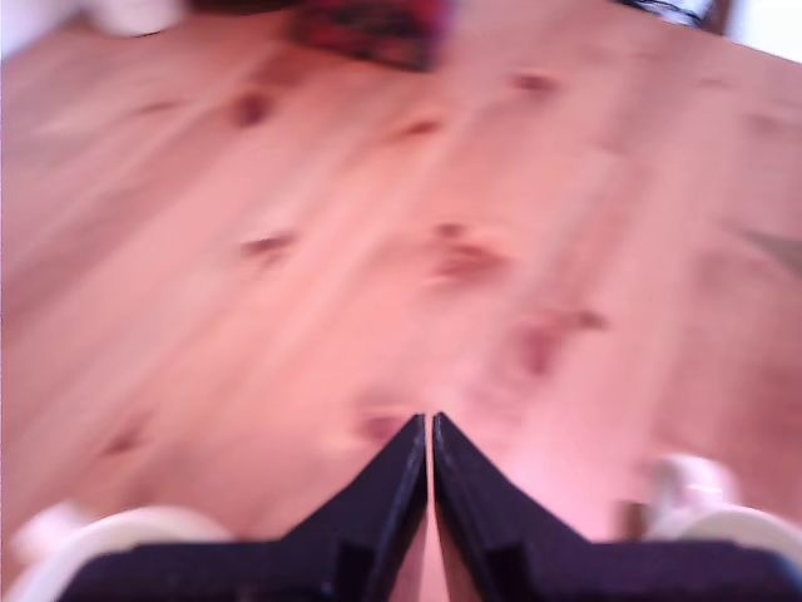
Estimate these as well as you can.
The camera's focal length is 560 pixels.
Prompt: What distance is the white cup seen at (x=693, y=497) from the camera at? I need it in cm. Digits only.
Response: 23

